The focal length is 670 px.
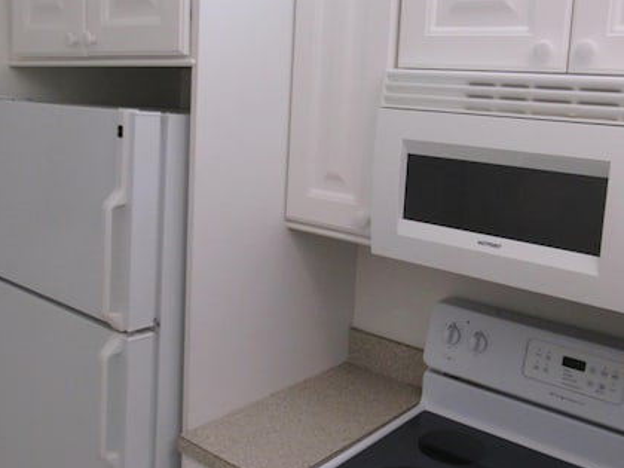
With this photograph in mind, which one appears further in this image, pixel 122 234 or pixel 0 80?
pixel 0 80

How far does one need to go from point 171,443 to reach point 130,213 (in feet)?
1.96

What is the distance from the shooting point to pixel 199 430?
1674mm

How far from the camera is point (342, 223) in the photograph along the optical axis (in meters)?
1.65

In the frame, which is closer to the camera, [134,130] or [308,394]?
[134,130]

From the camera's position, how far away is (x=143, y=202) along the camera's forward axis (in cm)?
152

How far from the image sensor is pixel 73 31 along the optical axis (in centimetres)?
177

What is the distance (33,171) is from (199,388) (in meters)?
0.70

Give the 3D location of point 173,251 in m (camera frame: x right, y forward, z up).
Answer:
(-0.32, 1.59, -0.04)

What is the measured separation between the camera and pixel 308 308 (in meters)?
1.92

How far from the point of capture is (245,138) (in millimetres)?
1629

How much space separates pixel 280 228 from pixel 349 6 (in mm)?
593

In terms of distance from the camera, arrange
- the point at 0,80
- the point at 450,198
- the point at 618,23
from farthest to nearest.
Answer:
the point at 0,80, the point at 450,198, the point at 618,23

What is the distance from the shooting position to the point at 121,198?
1.51m

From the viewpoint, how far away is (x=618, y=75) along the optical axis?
1193 mm

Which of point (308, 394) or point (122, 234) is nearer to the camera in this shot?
point (122, 234)

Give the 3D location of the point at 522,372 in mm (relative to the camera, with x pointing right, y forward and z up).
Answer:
(518, 1647, -339)

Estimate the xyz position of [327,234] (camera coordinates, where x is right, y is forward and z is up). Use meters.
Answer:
(0.04, 1.70, 0.00)

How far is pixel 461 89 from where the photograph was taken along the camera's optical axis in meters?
1.36

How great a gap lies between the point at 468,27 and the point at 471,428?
100 cm

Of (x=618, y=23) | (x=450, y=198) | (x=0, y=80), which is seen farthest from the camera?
(x=0, y=80)

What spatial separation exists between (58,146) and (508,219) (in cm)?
109

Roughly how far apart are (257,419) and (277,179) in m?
0.61
